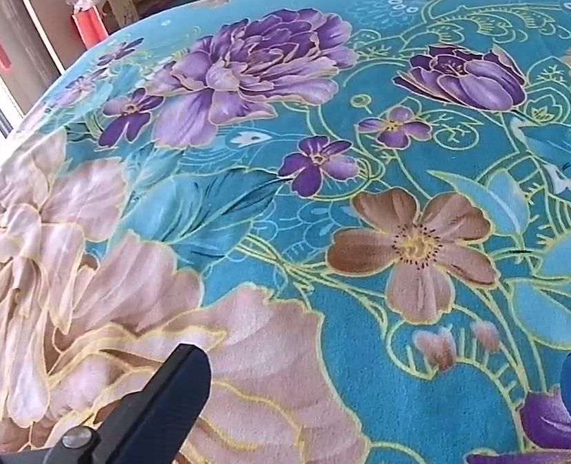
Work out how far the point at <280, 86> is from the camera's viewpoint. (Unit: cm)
30.7 centimeters.

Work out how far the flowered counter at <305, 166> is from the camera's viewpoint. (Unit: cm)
23.7 centimeters.

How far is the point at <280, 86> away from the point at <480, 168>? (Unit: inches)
6.6 inches.

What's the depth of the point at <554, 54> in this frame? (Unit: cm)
24.9 centimeters.

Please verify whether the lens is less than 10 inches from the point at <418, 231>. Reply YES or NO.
YES.

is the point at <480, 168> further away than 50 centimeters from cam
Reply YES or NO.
NO.

